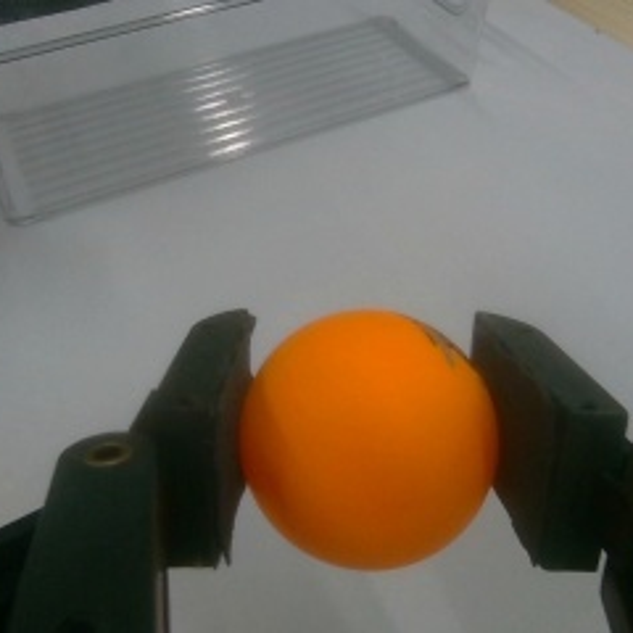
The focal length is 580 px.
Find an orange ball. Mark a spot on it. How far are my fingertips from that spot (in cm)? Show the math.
Where the fingertips would meet: pixel (352, 349), depth ≈ 11.2 cm
Orange ball: pixel (367, 428), depth ≈ 7.5 cm
Forward = object depth - fingertip depth = 7.5 - 11.2 = -3.7 cm
Right of the fingertips ≈ -0.1 cm
Down from the fingertips ≈ 0.8 cm
Total distance = sqrt(forward^2 + right^2 + down^2) = sqrt((-3.7)^2 + (-0.1)^2 + 0.8^2) = 3.8 cm
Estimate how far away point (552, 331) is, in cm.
21.6
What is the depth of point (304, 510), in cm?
7.8
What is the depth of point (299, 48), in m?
0.335
